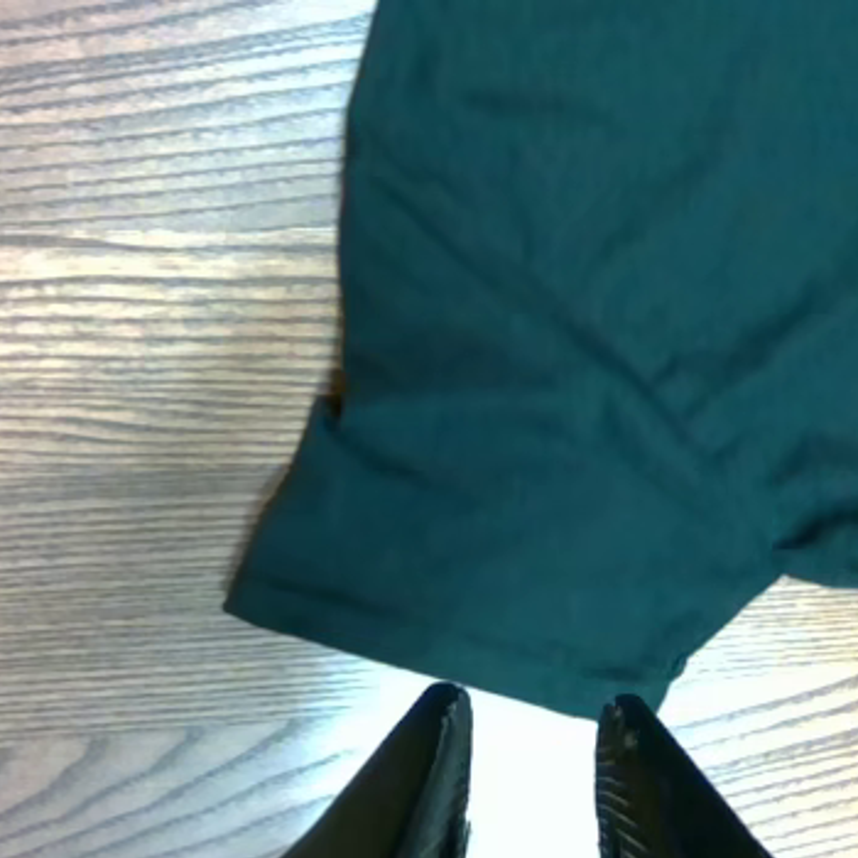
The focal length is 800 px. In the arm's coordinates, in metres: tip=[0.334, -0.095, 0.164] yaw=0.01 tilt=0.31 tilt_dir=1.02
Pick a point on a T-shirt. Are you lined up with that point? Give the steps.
T-shirt: pixel (834, 273)
Going straight down, the gripper lands at: (449, 444)
Offset right in the picture: about 0.130 m
Offset up in the picture: about 0.057 m
Picture right, in the arm's axes = (cos(yaw), sin(yaw)) = (cos(0.01), sin(0.01)) = (1.000, 0.010)
Picture up, in the arm's axes = (-sin(yaw), cos(yaw)) = (-0.010, 1.000)
Move = offset right * picture right + offset up * picture up = 0.130 * (1.000, 0.010) + 0.057 * (-0.010, 1.000) = (0.129, 0.058) m
Target = tip + move = (0.334, -0.095) + (0.129, 0.058) = (0.463, -0.037) m
Distance to move = sqrt(0.129^2 + 0.058^2) = 0.141 m
Lined up (within 0.02 m)? 0.141 >= 0.02, so no
